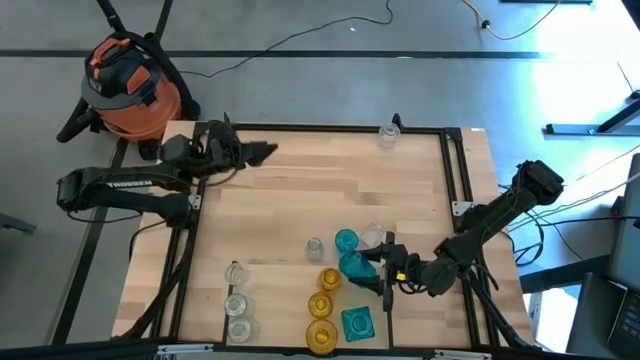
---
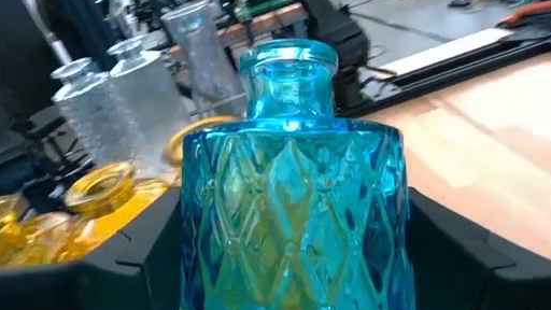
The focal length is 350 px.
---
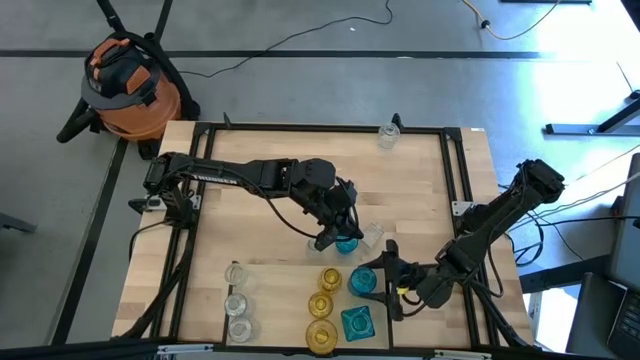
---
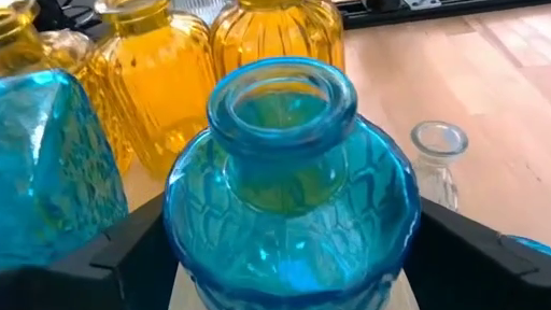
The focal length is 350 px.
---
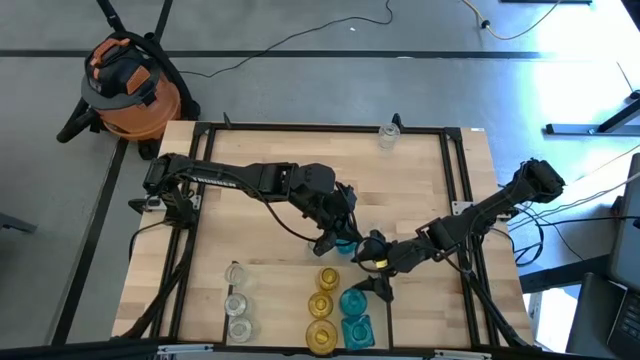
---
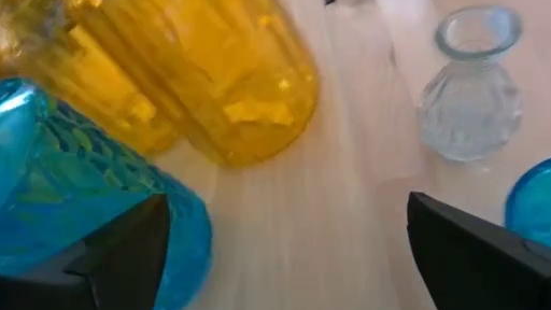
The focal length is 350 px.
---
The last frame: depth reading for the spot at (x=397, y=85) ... 321 millimetres.
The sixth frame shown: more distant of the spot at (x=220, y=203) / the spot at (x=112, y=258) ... The spot at (x=220, y=203).
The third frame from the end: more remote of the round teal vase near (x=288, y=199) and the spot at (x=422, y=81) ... The spot at (x=422, y=81).
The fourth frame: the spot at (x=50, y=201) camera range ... 95 millimetres.
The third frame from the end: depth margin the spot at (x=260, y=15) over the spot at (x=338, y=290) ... 62 millimetres.
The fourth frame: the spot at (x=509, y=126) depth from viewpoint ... 410 millimetres.
